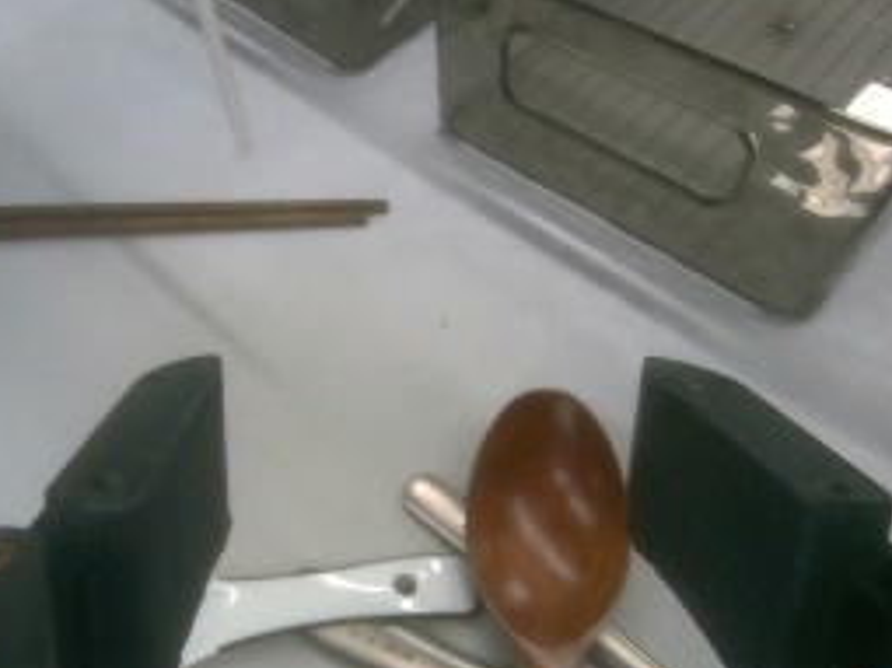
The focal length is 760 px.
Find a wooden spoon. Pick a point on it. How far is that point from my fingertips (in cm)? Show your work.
Where the fingertips would meet: at (419, 401), depth ≈ 11.2 cm
Wooden spoon: at (547, 501), depth ≈ 19.0 cm
Forward = object depth − fingertip depth = 19.0 − 11.2 = 7.8 cm
Right of the fingertips ≈ 3.8 cm
Down from the fingertips ≈ 3.0 cm
Distance = √(forward² + right² + down²) = √(7.8² + 3.8² + 3.0²) = 9.2 cm
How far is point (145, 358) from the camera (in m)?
0.259
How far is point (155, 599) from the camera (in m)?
0.073
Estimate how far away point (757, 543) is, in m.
0.076
